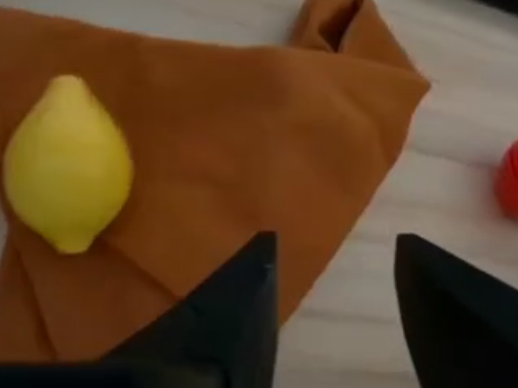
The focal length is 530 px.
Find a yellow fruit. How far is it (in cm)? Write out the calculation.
Position in the image: (65, 160)
Opposite edges: (22, 221), (109, 116)
Apparent size = sqrt((109 - 22)**2 + (221 - 116)**2) = 136 px
Actual size ~ 4.8 cm
Depth = focal length * actual size / apparent size = 530 * 4.8 / 136 = 18.7 cm
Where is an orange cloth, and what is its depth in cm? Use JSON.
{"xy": [266, 126], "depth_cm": 21.2}
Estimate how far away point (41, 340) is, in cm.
18.5
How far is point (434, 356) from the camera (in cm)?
8.4
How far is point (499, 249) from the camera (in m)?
0.299
